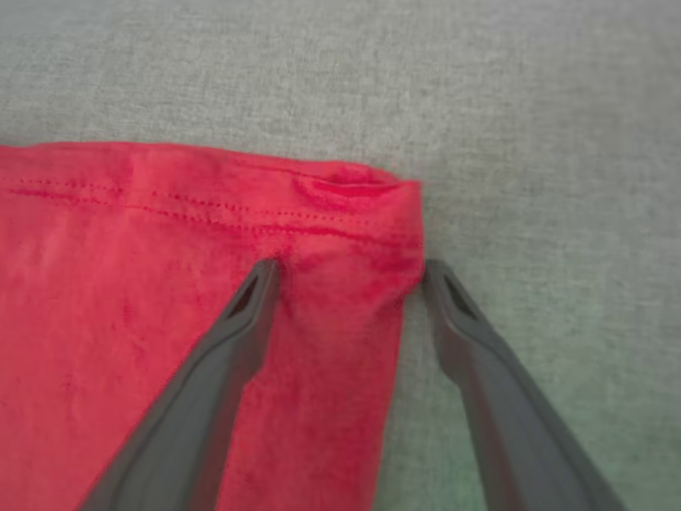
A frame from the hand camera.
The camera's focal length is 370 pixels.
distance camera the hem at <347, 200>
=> 4.0 inches.
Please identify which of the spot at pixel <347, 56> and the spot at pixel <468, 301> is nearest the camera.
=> The spot at pixel <468, 301>.
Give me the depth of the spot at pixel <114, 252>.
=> 4.2 inches.
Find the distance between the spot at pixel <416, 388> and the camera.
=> 3.7 inches.
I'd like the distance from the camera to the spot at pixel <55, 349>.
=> 4.1 inches.
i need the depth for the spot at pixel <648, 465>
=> 3.4 inches.
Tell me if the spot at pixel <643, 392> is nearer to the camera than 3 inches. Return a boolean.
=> False
